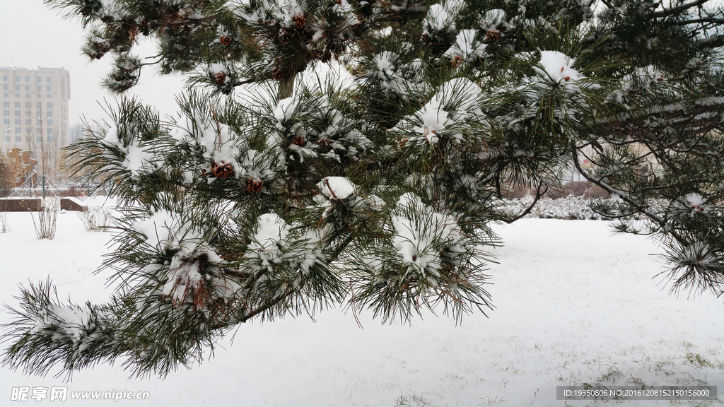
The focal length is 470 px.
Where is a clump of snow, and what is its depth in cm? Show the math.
Pixel: (445, 114)
Edges: (404, 138), (481, 92)
Size in pixels = √((481 - 404)² + (138 - 92)²) = 90 px
Physical size ≈ 20.0 cm
Distance = focal length · physical size / size in pixels = 470 · 20.0 / 90 = 104.4 cm
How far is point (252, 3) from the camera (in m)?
1.23
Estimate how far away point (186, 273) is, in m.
1.07
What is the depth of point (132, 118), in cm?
115.2
